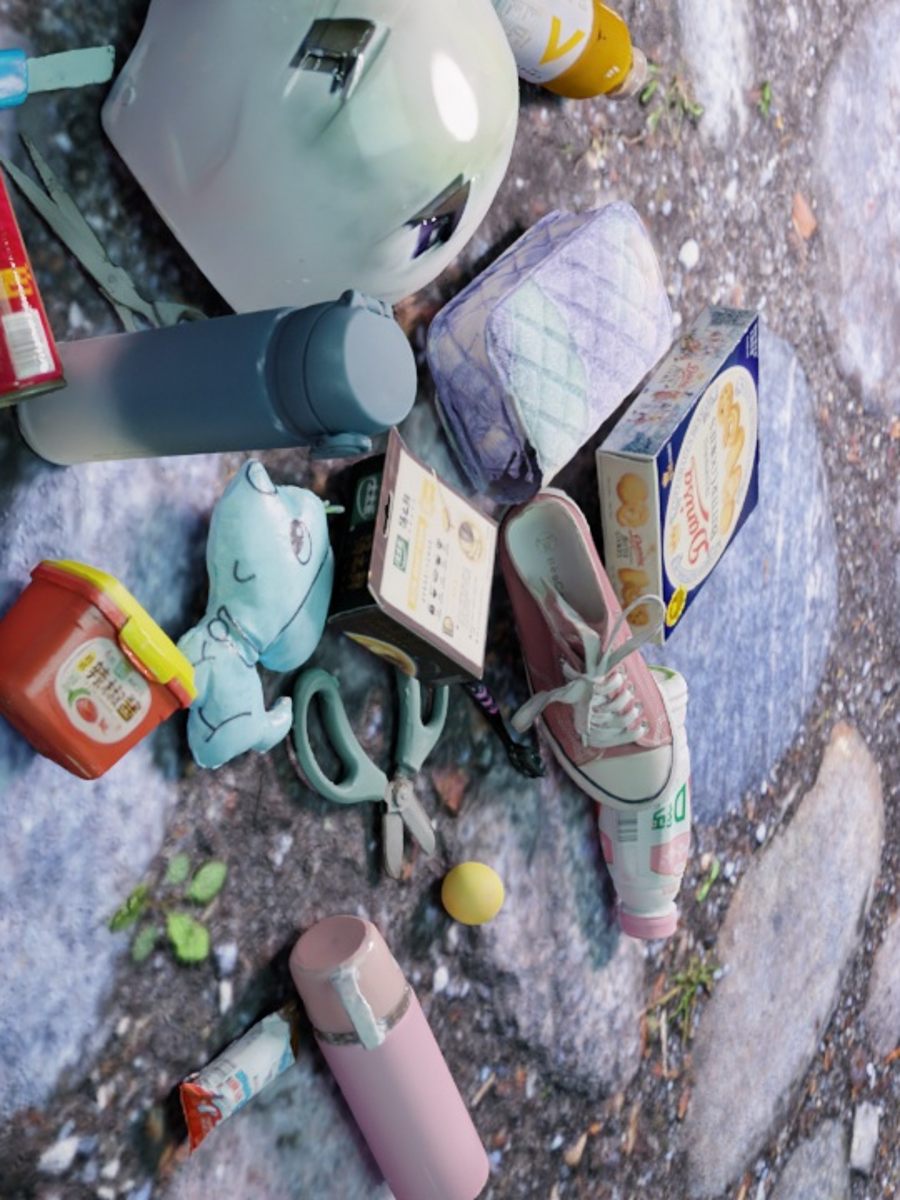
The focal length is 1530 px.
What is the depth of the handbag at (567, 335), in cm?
101.6
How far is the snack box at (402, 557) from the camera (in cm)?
92.5
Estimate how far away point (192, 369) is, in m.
0.680
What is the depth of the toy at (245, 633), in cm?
86.0
